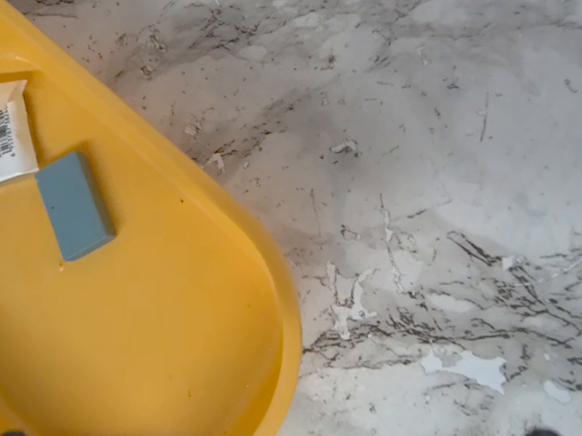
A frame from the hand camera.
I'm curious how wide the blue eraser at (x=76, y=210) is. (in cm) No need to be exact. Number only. 3
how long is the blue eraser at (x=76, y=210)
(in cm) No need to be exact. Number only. 5
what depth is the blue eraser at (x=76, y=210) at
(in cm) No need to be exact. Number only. 24
